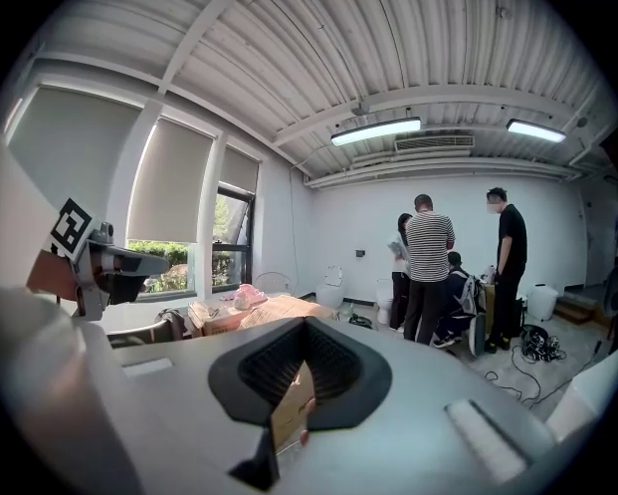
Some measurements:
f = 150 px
Q: Does the spot at pixel <356, 309> fall at a range of less than 4 meters from the camera? True or false?
A: True
Q: What's the distance from my viewpoint to the spot at pixel <239, 266>? Tell me briefly.
A: 2.34 meters.
Q: From the camera, how far is the spot at pixel <199, 238>? Answer in a sentence.
A: It's about 1.53 meters away.
Q: I want to know how far the spot at pixel <197, 282> is from the camera. Tell me briefly.
A: About 1.58 meters.
Q: Ranking the spot at pixel <397, 182> and the spot at pixel <439, 277> by distance from the camera, which comes out farther? Answer in a sentence.
A: The spot at pixel <397, 182> is the more distant one.
Q: What is the depth value of the spot at pixel <252, 253>? Answer in a sentence.
A: The camera is 2.28 meters from the spot at pixel <252, 253>.
Q: Let me check the distance from the spot at pixel <356, 309> to the spot at pixel <252, 253>. Tell me briefly.
A: Looks like 2.09 meters.
